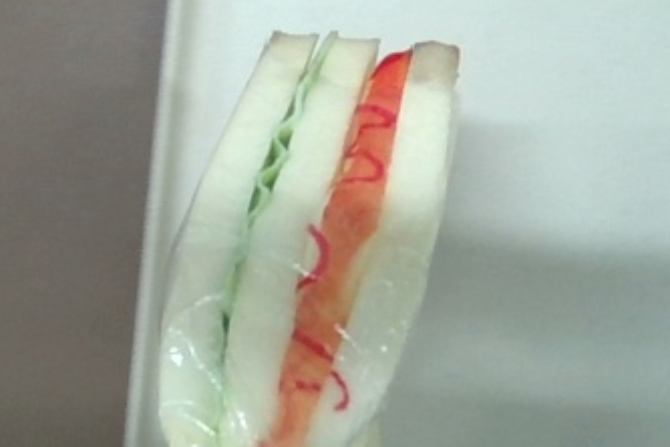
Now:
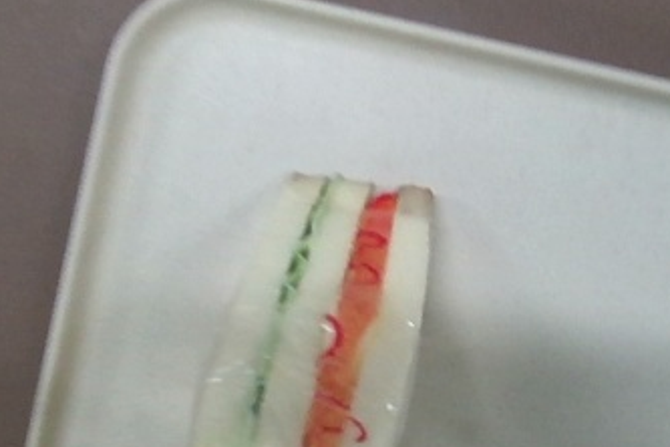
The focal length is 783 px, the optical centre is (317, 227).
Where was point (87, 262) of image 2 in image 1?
[182, 76]
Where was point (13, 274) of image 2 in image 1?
[112, 98]
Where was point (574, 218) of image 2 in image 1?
out of view
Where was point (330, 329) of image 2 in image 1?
moved
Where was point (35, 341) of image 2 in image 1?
[139, 158]
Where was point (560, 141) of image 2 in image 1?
out of view
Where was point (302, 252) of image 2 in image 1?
moved
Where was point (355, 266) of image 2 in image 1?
moved
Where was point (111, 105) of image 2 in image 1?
out of view
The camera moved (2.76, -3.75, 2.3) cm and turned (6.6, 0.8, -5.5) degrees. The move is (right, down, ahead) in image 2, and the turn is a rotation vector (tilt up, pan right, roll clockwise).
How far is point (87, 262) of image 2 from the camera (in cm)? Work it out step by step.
In image 1: (182, 76)
Lens distortion: small
With the camera's turn undone = (182, 76) rotated by (-6.6, -0.8, 5.5) degrees = (184, 155)
Parallax in y = 155 - 262 = -107 px
Pixels from centre = 155 - 227 = -72 px
Depth = (focal length * move down - pixels from centre * move ahead) / parallax = (783 * (-3.75) - (-72) * 2.3) / (-107) = (-2936.25 - (-165.6)) / (-107) = -2770.65 / (-107) = 25.9 cm
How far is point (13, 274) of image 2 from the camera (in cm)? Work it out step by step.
In image 1: (112, 98)
Lens distortion: small
With the camera's turn undone = (112, 98) rotated by (-6.6, -0.8, 5.5) degrees = (112, 170)
Parallax in y = 170 - 274 = -104 px
Pixels from centre = 170 - 227 = -57 px
Depth = (focal length * move down - pixels from centre * move ahead) / parallax = (783 * (-3.75) - (-57) * 2.3) / (-104) = (-2936.25 - (-131.1)) / (-104) = -2805.15 / (-104) = 27.0 cm
